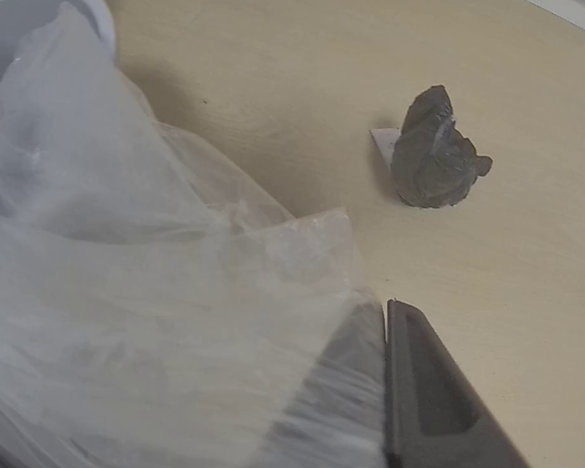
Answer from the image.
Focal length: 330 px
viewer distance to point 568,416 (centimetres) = 33.6
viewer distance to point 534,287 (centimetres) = 37.1
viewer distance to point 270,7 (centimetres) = 47.2
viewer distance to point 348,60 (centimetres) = 44.6
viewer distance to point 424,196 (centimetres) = 29.3
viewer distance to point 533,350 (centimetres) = 35.7
